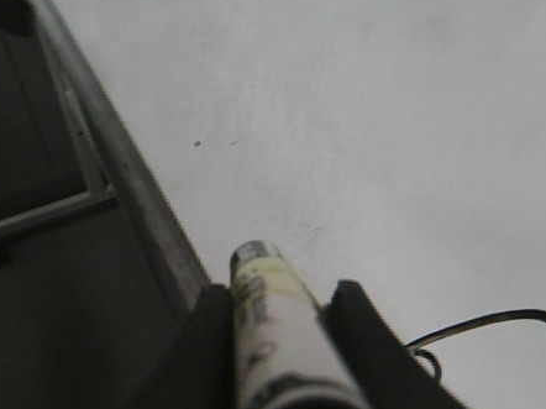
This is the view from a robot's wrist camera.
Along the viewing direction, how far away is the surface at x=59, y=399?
Looks like 1191mm.
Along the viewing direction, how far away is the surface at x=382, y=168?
Looks like 286mm.
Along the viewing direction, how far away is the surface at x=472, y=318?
Looks like 250mm.
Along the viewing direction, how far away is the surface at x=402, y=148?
Looks like 282mm.
